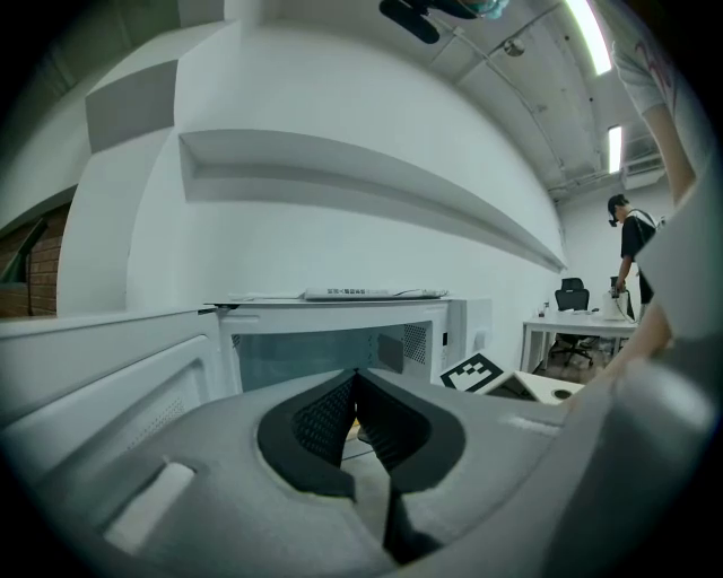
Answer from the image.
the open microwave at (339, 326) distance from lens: 0.200 m
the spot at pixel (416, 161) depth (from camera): 0.515 m
